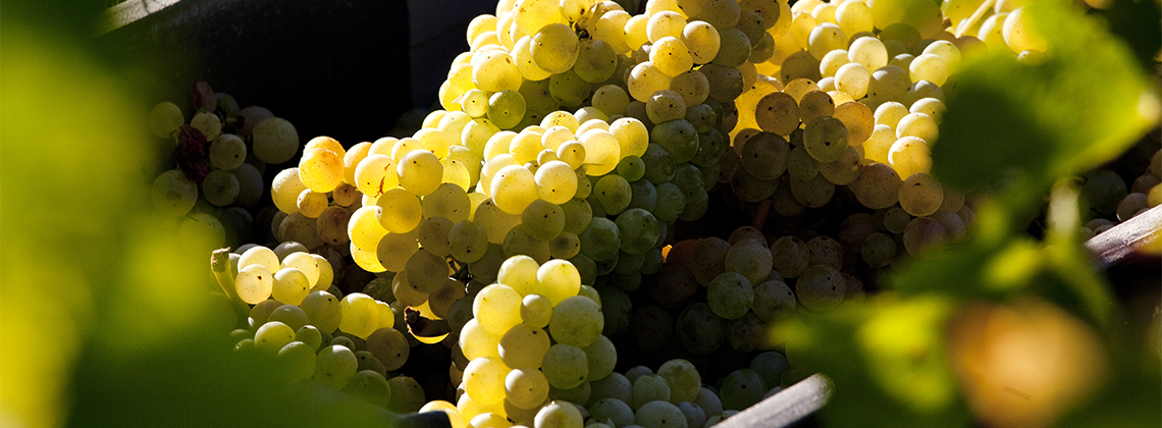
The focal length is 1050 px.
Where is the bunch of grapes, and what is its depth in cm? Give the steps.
Pixel: (316, 326)
Edge pixels: (216, 256), (423, 400)
Size in pixels = √((423 - 216)² + (400 - 256)²) = 252 px
Physical size ≈ 8.2 cm
Depth = focal length × physical size / size in pixels = 1050 × 8.2 / 252 = 34.2 cm
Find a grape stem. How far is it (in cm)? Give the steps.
Pixel: (228, 281)
Edge pixels: (215, 250), (246, 323)
Size in pixels = √((246 - 215)² + (323 - 250)²) = 79 px
Physical size ≈ 2.5 cm
Depth = focal length × physical size / size in pixels = 1050 × 2.5 / 79 = 33.2 cm
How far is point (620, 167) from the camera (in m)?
0.353
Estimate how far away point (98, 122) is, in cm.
11.7
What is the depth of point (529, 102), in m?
0.395
